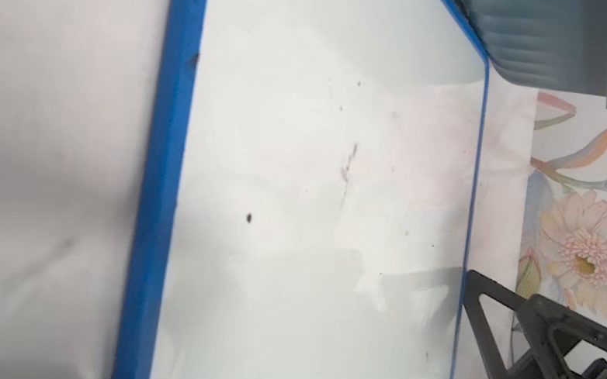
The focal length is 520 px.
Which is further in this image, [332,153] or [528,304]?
[528,304]

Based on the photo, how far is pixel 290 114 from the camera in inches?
5.40

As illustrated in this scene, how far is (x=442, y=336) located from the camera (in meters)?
0.34

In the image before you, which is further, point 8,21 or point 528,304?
point 528,304

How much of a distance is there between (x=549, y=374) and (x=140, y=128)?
9.51 inches

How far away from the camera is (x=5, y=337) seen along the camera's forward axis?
76 mm

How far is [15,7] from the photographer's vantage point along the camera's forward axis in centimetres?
6.7

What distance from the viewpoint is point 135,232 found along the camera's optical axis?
3.77 inches

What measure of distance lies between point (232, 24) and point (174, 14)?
18 mm

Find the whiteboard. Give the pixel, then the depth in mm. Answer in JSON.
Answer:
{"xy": [314, 129], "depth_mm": 150}

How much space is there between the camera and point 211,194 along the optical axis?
0.373ft

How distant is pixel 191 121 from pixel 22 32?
0.128 feet

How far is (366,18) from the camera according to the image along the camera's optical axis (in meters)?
0.17

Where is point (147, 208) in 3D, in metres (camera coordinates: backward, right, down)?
(-0.096, -0.030, 0.003)

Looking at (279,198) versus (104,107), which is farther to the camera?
(279,198)

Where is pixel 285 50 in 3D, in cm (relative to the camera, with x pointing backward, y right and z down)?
(-13.0, -0.5, -3.3)

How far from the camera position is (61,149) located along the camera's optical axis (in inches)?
3.09

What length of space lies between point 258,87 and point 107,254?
5.2 cm
